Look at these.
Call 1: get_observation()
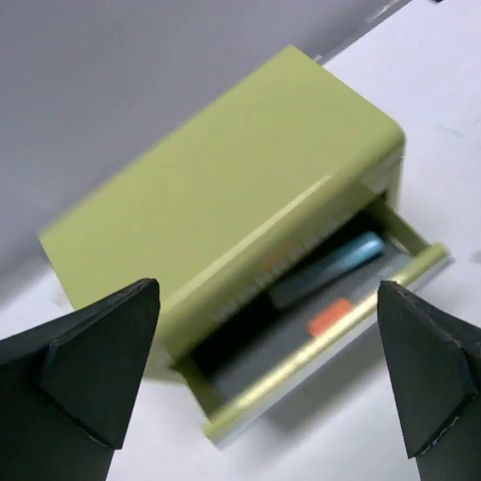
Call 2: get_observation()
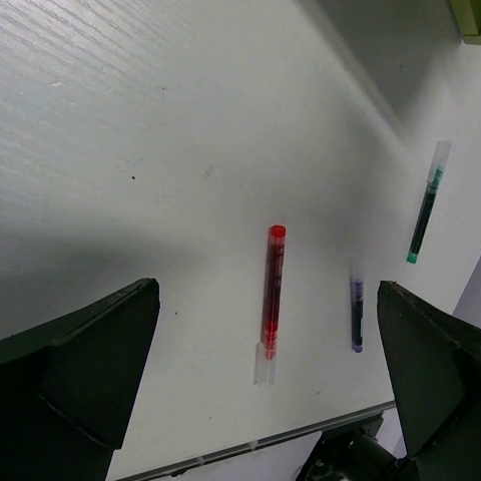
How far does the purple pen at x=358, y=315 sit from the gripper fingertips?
roughly 27.5 cm
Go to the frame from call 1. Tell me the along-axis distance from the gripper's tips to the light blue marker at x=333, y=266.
roughly 14.0 cm
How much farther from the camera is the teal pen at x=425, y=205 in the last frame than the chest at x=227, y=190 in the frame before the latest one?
12.8 cm
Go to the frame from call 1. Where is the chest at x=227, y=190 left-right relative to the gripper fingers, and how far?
3.6 cm left
